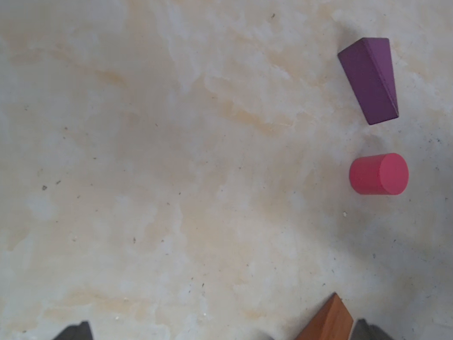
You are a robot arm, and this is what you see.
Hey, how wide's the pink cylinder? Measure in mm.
28 mm

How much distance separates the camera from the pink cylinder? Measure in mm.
214 mm

